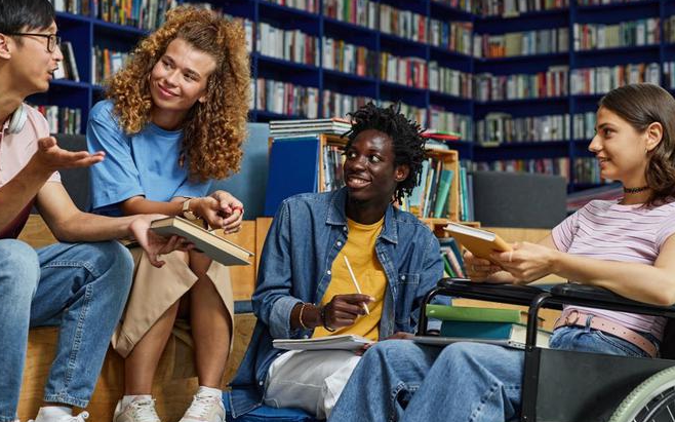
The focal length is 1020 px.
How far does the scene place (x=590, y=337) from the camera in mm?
1887

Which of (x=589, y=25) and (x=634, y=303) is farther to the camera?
(x=589, y=25)

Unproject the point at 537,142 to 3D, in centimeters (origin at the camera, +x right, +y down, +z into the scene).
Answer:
(163, -56, 842)

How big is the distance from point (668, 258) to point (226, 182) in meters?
1.84

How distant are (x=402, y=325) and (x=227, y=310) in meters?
0.41

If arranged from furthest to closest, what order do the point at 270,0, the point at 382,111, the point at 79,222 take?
1. the point at 270,0
2. the point at 382,111
3. the point at 79,222

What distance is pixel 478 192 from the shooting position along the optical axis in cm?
513

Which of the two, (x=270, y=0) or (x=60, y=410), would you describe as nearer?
(x=60, y=410)

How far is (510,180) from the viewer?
511 cm

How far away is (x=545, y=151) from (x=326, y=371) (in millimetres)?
6614

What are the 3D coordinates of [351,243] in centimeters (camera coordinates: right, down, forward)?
(3, 8, 238)

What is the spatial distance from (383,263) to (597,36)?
6298mm

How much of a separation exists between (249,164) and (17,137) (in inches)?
58.6

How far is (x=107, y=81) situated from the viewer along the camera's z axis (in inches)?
93.5

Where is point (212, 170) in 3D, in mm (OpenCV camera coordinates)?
(-287, -92, 2336)

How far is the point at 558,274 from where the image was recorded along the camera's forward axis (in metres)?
1.81

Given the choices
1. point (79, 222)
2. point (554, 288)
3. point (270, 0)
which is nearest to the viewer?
point (554, 288)

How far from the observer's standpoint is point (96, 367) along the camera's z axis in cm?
194

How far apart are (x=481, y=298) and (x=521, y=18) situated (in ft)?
23.4

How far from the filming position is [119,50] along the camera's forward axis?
5.95 m

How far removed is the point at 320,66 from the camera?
23.0 ft

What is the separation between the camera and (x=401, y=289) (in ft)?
7.75

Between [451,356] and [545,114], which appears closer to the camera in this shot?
[451,356]
